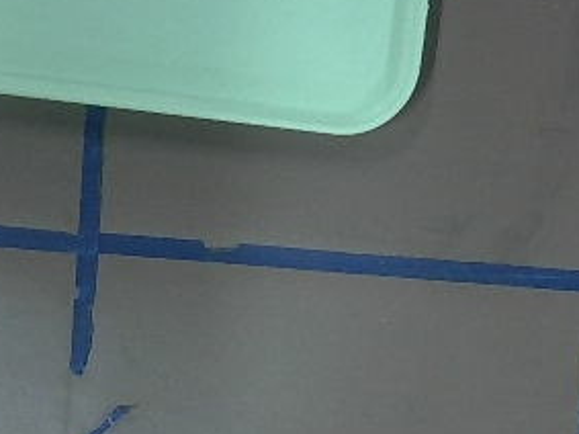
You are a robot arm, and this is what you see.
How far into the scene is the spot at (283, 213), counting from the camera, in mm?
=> 441 mm
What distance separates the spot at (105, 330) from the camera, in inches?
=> 17.7 in
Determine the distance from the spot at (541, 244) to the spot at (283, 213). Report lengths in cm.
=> 12.0 cm
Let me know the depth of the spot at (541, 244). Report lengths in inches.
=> 16.9 in
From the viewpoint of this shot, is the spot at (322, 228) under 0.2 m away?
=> No
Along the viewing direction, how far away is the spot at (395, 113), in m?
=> 0.430 m
